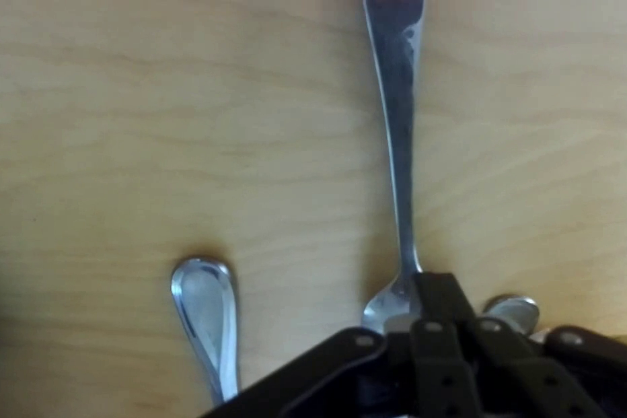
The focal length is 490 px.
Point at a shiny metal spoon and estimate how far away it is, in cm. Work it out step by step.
Location: (202, 281)
Edges: (187, 336), (236, 322)
Span in the image = sqrt((236 - 187)**2 + (336 - 322)**2) = 51 px
Actual span ~ 2.2 cm
Depth = focal length * actual span / span in the image = 490 * 2.2 / 51 = 21.1 cm
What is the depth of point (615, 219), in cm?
20.2
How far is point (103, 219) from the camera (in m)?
0.194
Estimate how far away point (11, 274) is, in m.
0.204
